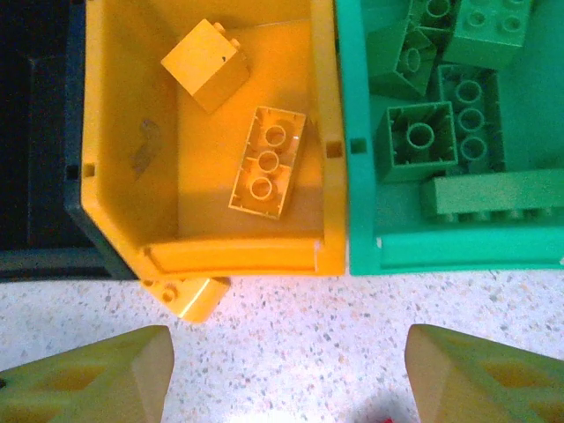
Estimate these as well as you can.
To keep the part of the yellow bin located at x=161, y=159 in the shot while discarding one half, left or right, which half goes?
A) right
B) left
A)
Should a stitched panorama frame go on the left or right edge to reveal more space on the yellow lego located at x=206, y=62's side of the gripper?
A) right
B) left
B)
